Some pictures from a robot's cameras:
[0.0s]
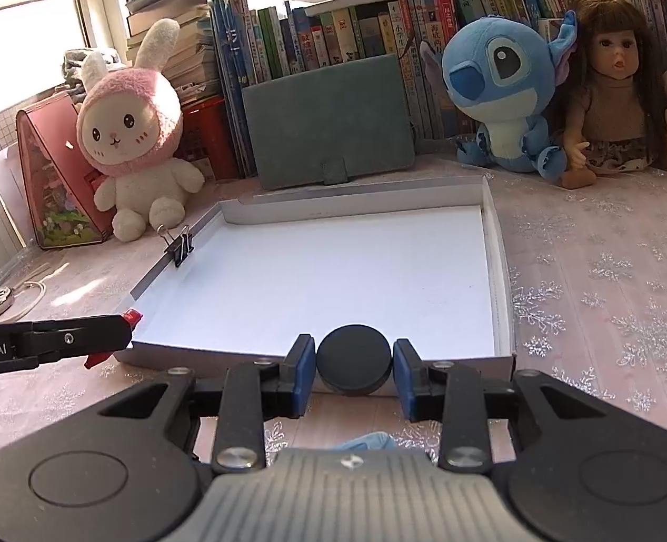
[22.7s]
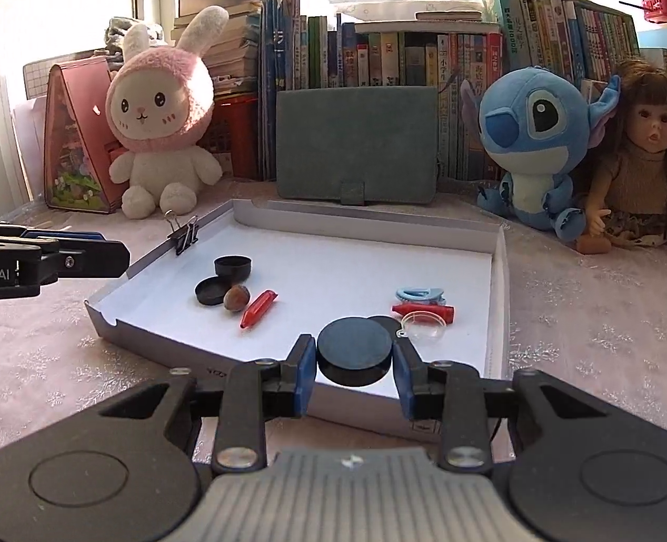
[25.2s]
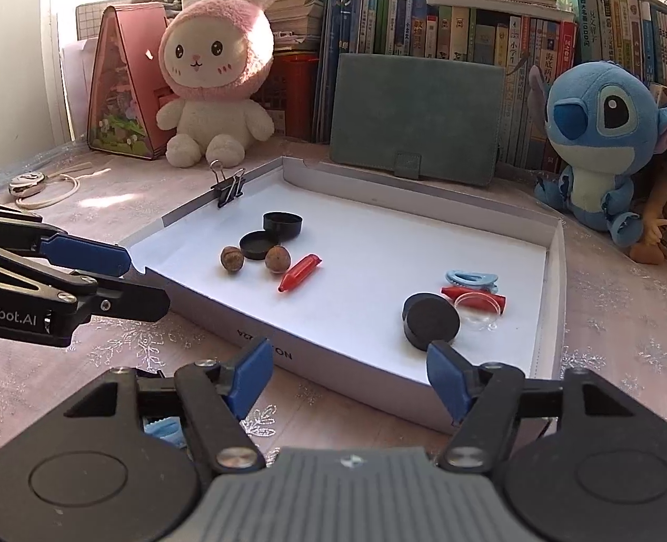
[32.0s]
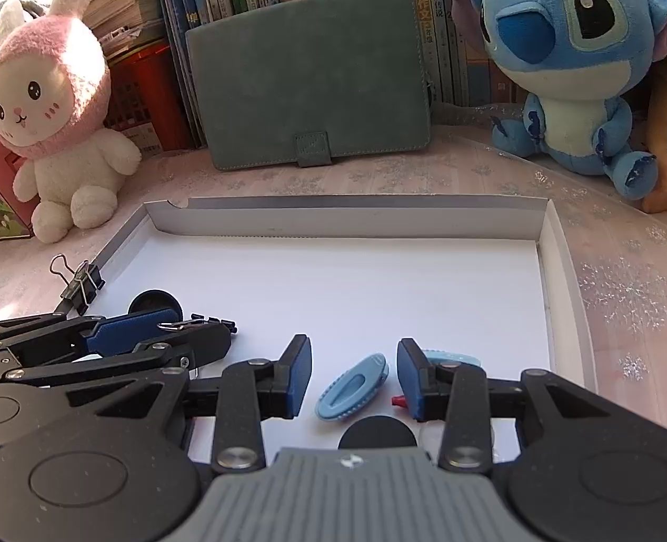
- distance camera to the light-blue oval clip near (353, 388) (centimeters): 17
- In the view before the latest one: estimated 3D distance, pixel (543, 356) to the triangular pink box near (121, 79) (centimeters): 64
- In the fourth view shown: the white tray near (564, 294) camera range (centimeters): 17
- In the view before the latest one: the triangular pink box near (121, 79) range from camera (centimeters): 49
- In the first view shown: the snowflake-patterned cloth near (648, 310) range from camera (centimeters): 21
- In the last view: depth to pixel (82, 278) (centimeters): 23
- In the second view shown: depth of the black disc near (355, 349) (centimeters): 12
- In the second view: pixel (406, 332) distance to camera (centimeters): 28
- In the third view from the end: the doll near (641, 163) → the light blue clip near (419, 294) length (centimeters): 33
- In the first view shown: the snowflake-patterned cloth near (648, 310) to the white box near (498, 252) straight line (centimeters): 12
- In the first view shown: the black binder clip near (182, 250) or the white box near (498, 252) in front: white box
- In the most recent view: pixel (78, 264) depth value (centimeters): 31
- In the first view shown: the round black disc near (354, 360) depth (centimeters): 14
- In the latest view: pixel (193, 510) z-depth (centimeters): 5
